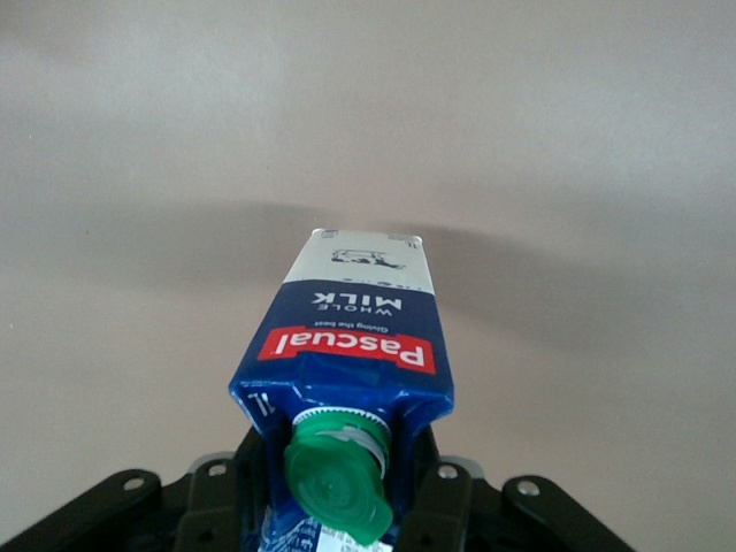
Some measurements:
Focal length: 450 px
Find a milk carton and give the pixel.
(351,344)
